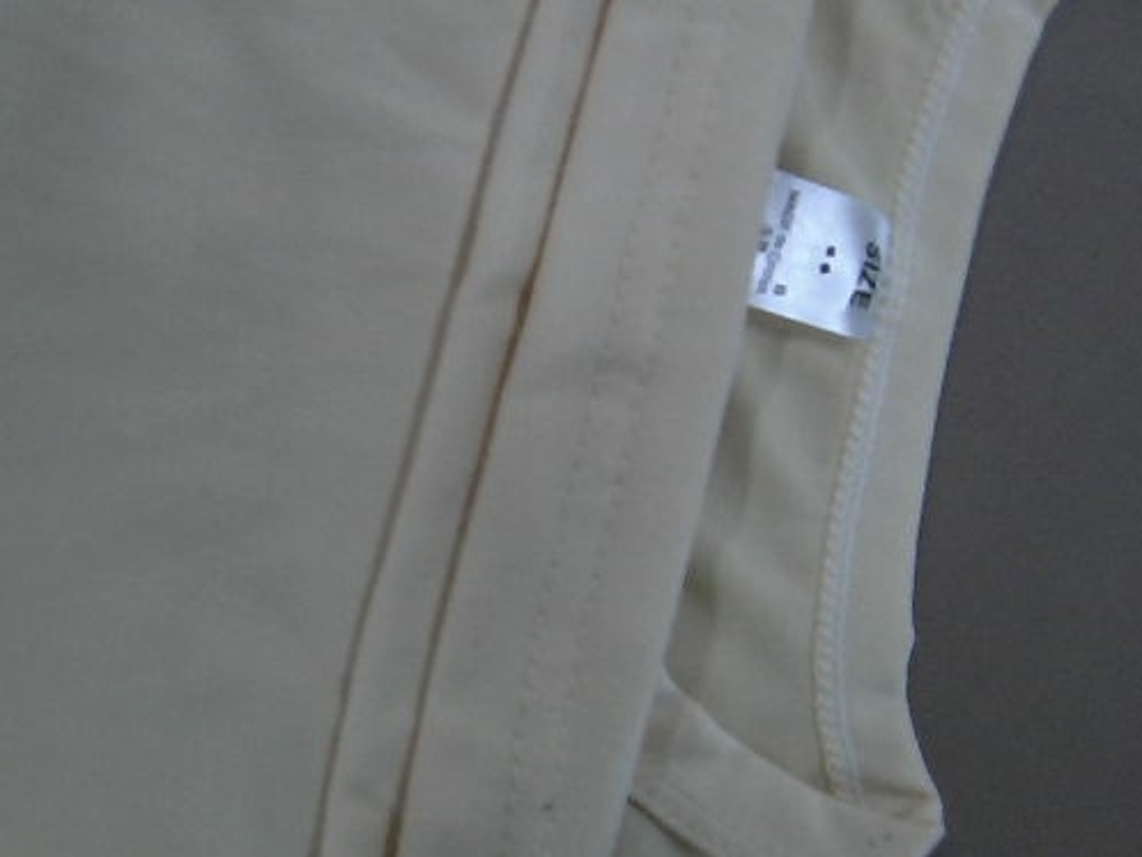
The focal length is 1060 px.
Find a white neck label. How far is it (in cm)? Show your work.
Position in the image: (823, 242)
Endpoints: (805, 322), (837, 192)
Apparent span = sqrt((837 - 805)^2 + (322 - 192)^2) = 134 px
True span ≈ 2.1 cm
Distance from the camera = focal length * true span / apparent span = 1060 * 2.1 / 134 = 16.6 cm
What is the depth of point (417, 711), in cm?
15.5
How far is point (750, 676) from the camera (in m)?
0.165
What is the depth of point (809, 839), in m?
0.168
